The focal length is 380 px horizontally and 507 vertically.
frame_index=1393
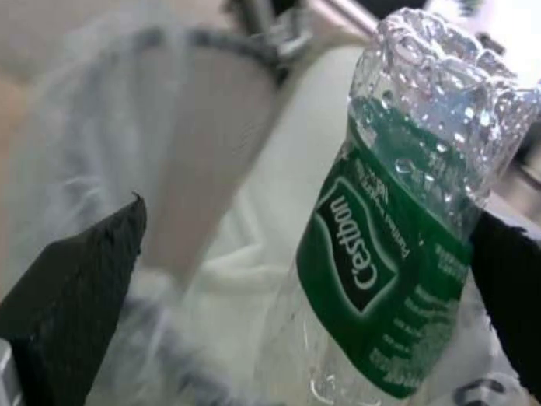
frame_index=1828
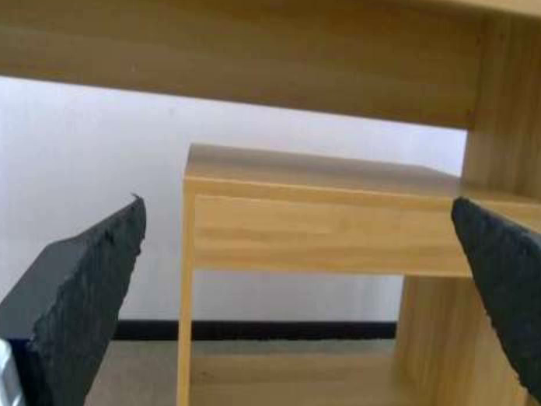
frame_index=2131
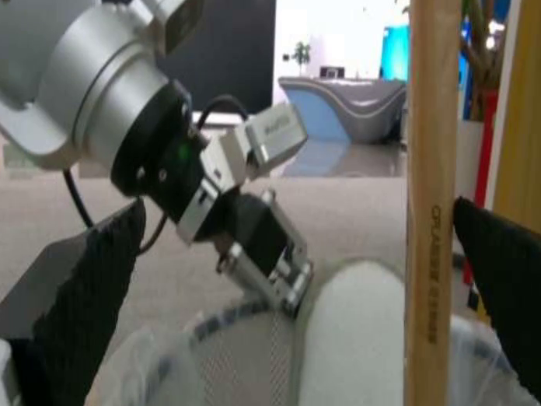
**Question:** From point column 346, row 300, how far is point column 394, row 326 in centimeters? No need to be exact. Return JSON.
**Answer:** {"value_cm": 3}

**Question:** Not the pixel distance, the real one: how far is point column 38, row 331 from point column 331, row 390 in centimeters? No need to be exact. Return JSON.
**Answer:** {"value_cm": 17}

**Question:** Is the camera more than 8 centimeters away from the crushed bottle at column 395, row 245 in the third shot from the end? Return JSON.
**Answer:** {"value": true}

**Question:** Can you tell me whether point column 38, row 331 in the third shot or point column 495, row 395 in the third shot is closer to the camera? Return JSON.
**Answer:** {"value": "point column 38, row 331 in the third shot"}

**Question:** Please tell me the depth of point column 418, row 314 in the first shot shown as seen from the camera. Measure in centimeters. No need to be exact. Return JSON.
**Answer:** {"value_cm": 11}

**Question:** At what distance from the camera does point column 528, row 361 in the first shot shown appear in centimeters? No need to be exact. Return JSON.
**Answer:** {"value_cm": 10}

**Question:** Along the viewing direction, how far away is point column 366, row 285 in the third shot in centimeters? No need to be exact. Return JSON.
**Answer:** {"value_cm": 22}

